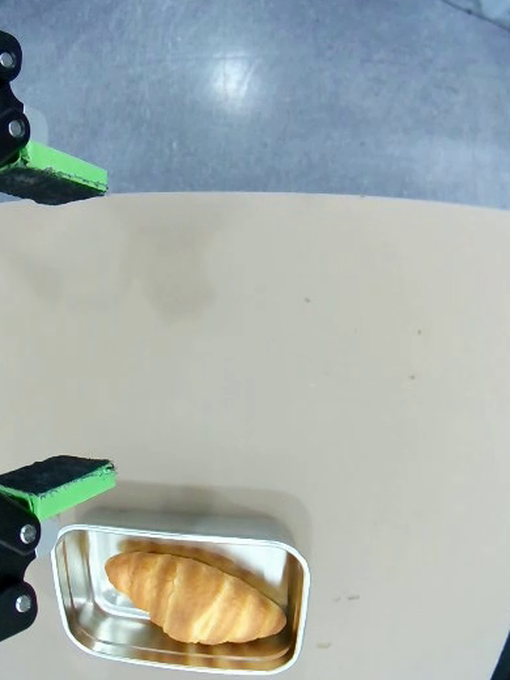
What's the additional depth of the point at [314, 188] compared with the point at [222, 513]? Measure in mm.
817 millimetres
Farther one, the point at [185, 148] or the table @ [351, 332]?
the point at [185, 148]
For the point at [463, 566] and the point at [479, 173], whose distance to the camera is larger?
the point at [479, 173]
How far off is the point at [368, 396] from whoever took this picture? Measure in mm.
335 millimetres
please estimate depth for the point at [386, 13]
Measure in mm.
1111 millimetres
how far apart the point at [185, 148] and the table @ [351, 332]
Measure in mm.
1004 millimetres
